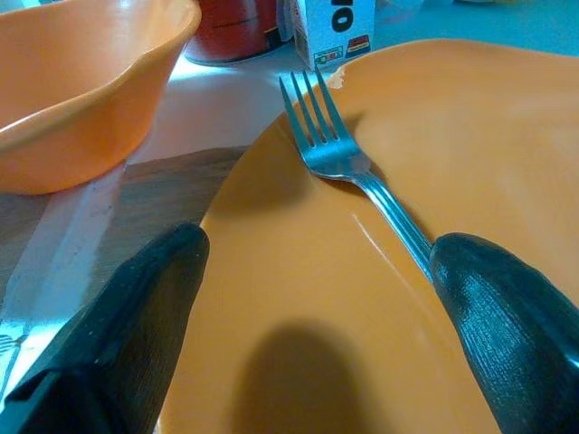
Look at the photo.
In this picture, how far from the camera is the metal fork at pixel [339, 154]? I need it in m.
Approx. 0.15 meters
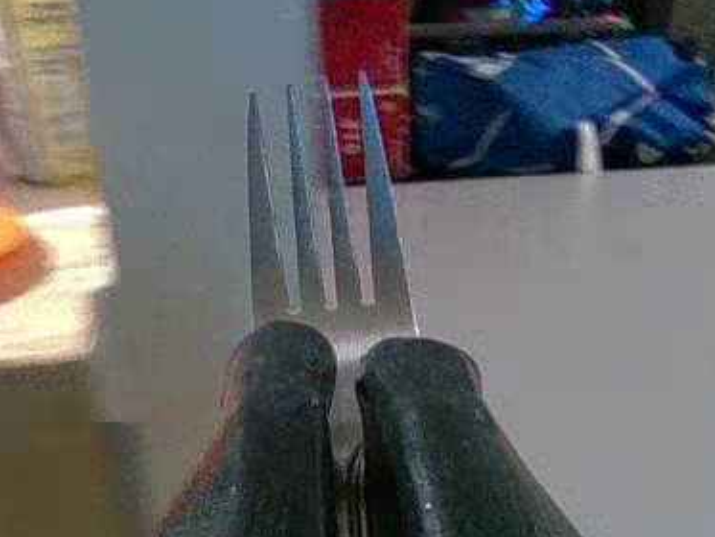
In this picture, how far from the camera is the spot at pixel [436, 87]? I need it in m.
Approx. 0.93 meters
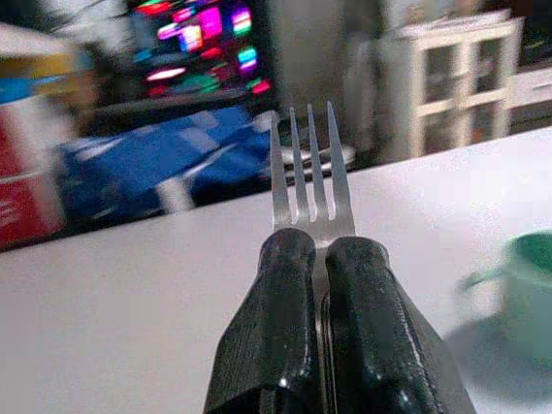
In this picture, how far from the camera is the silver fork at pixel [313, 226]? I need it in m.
Approx. 0.12 meters
